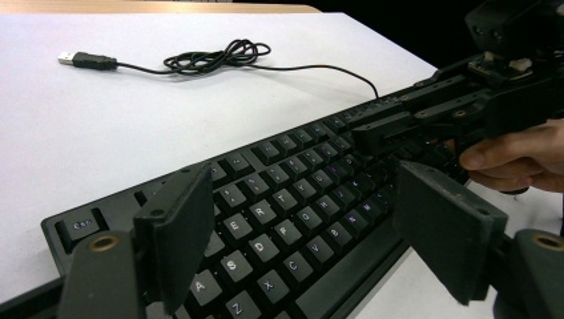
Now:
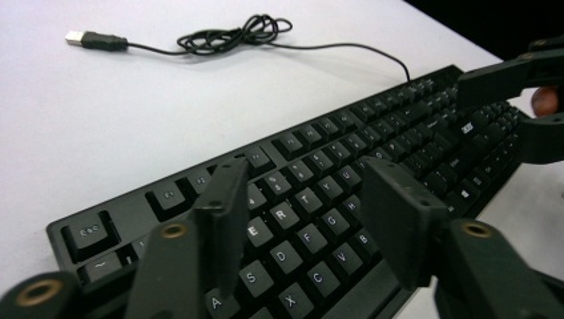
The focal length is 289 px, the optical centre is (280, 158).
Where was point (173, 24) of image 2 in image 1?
[161, 47]
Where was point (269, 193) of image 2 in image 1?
[249, 193]
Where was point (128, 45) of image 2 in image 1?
[117, 65]
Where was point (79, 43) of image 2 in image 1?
[70, 62]
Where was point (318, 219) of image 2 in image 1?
[293, 216]
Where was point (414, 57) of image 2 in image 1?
[382, 78]
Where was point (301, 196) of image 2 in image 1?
[278, 195]
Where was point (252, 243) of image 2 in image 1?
[233, 236]
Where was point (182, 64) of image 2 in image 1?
[168, 82]
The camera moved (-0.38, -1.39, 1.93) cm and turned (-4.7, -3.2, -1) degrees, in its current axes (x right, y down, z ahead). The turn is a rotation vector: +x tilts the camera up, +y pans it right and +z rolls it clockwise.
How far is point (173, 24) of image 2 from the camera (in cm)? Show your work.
In image 1: (161, 47)
Lens distortion: small
With the camera's turn undone = (161, 47) rotated by (4.7, 3.2, 1) degrees = (178, 20)
Disparity in x = 178 - 173 = 5 px, too small to triangulate
Estimated depth ~ 29.6 cm
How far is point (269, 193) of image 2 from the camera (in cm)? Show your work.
In image 1: (249, 193)
Lens distortion: small
With the camera's turn undone = (249, 193) rotated by (4.7, 3.2, 1) degrees = (265, 169)
Disparity in y = 169 - 193 = -24 px
Pixels from centre = 169 - 158 = 11 px
Depth = (focal length * move down - pixels from centre * move ahead) / disparity = (289 * (-1.39) - 11 * 1.93) / (-24) = (-401.71 - 21.23) / (-24) = -422.94 / (-24) = 17.6 cm
